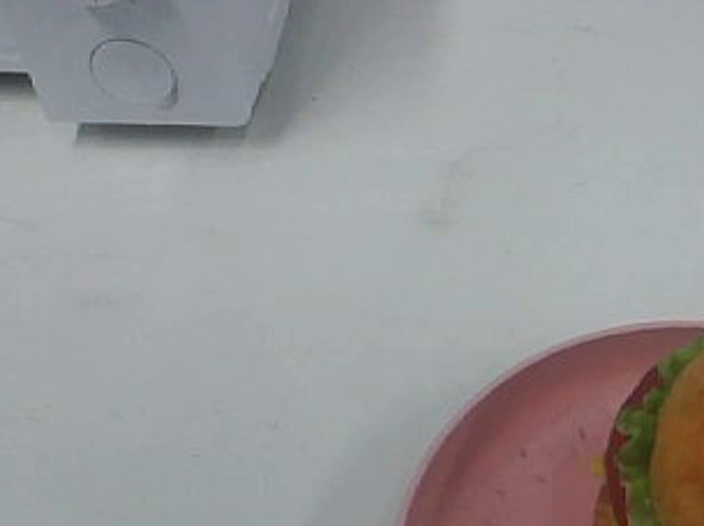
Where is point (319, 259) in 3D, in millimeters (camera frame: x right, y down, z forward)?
(-13, -1, 496)

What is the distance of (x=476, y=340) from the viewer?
1.501ft

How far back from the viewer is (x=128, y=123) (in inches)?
21.23

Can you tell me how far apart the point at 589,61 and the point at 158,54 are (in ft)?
0.688

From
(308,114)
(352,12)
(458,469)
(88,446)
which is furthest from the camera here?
(352,12)

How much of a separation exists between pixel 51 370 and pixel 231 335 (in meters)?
0.070

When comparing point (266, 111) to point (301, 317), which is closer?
point (301, 317)

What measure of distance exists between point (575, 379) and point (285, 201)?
168mm

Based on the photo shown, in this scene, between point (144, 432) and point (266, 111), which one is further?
point (266, 111)

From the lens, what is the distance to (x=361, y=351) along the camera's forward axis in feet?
1.507

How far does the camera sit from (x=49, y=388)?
46.3 centimetres

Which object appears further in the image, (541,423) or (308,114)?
(308,114)

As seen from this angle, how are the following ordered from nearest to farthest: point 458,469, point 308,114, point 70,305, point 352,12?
point 458,469
point 70,305
point 308,114
point 352,12

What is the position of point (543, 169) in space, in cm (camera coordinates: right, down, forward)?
(8.7, -4.3, 52.1)

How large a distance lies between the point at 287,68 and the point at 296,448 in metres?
0.227

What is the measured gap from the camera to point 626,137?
20.93 inches

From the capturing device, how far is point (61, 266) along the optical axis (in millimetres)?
507

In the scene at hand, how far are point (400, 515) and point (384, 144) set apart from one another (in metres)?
0.217

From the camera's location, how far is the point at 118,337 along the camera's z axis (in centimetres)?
47.8

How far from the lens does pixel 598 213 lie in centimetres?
50.0

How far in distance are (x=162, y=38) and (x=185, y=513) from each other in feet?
0.662

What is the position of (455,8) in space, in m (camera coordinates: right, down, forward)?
(0.055, -0.134, 0.610)

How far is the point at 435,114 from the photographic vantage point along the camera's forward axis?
0.554 meters
